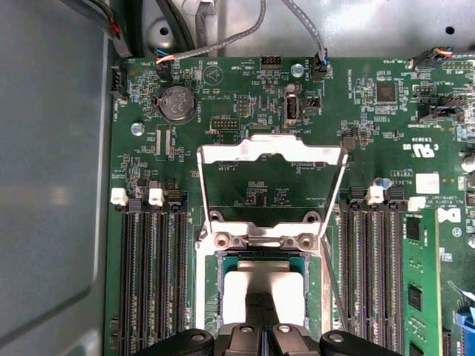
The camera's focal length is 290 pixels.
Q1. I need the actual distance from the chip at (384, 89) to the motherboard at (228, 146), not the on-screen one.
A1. 4.5 inches

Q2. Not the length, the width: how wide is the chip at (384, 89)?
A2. 0.4 inches

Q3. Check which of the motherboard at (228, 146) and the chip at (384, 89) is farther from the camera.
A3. The chip

